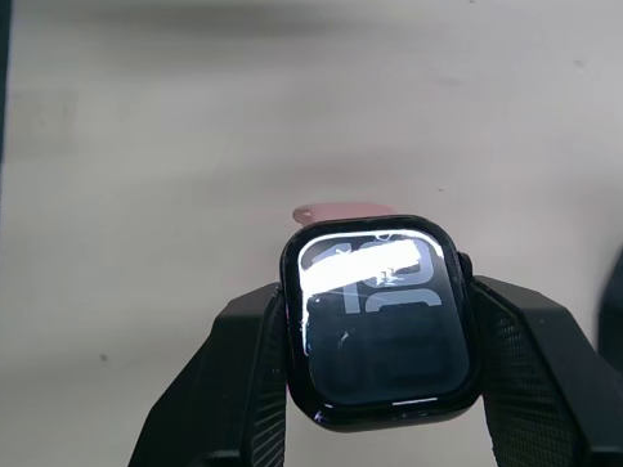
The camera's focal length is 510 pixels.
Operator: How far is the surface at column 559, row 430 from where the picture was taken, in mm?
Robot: 59
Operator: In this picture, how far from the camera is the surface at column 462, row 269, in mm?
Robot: 95
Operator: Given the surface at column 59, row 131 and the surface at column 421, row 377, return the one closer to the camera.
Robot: surface at column 421, row 377
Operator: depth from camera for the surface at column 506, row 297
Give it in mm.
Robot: 82
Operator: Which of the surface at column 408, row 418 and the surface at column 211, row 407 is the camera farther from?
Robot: surface at column 408, row 418
